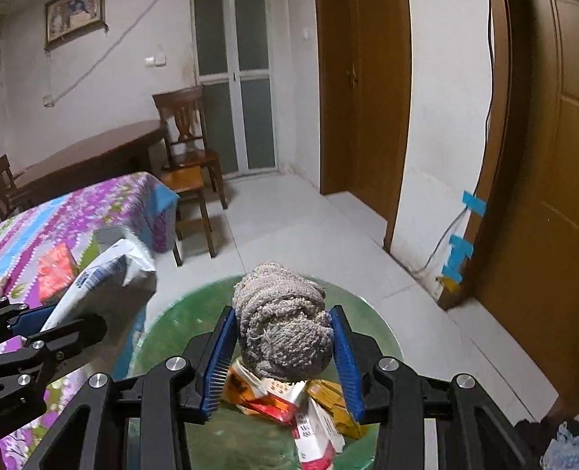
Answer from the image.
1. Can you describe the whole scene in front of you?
You are in a room with a pale tiled floor, white walls, brown wooden doors, and a dark wooden table with chairs at the back. A bunched, mottled grey item is between your blue-tipped gripper fingers, above a green round container holding colourful packets. Part of another gripper is at the left, in front of a colourful floral-patterned covering.
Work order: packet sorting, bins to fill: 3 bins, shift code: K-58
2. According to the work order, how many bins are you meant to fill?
3 bins
3. Determine the distance from the bunched grey knitted cloth at column 283, row 326 to the dark wooden table at column 90, row 159.
126.4 cm.
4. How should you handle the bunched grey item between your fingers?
Keep a gentle but steady grip, as it looks soft and could slip or snag.
5. Guess how far pixel column 141, row 170 is from the lens.
178.8 cm.
6. Is the bunched grey knitted cloth at column 283, row 326 further away from the camera than the dark wooden table at column 90, row 159? Return a boolean.
False
